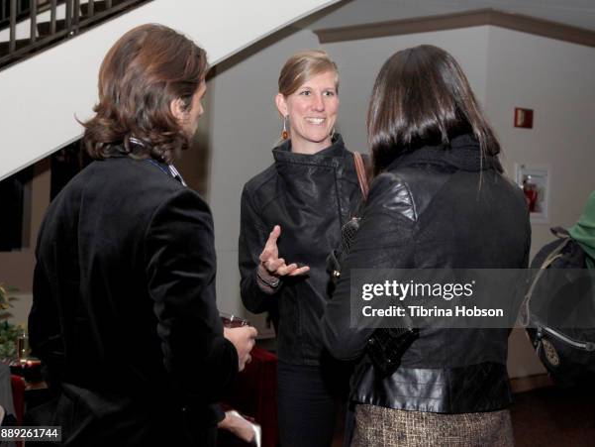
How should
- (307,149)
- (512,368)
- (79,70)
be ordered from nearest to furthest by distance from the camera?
1. (307,149)
2. (79,70)
3. (512,368)

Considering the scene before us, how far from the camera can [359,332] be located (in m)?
1.48

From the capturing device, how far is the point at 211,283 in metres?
1.48

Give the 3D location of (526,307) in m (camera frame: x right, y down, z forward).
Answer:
(0.65, 0.24, 2.07)

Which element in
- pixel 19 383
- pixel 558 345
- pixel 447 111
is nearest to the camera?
pixel 447 111

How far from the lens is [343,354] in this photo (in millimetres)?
1500

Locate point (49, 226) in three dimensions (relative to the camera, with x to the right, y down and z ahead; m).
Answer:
(-0.52, 0.01, 1.52)

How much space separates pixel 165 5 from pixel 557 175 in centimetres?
370

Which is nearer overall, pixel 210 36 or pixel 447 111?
pixel 447 111

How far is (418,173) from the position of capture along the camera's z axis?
1.48m

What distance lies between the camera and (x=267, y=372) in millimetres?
3371

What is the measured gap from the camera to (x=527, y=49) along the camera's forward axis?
5.85 metres

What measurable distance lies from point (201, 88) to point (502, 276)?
0.76 meters

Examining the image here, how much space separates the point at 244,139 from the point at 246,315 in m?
1.59

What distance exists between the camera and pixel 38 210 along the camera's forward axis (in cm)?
571

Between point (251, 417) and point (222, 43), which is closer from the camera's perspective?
point (251, 417)

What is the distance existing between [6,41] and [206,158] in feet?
7.08

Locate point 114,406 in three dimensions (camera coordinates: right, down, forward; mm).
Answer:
(-364, 364, 1456)

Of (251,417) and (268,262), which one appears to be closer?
(268,262)

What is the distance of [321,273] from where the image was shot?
235cm

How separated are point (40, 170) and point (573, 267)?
4565 millimetres

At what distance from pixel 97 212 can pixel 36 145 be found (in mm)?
2667

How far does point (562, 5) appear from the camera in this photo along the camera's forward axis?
5.29 m
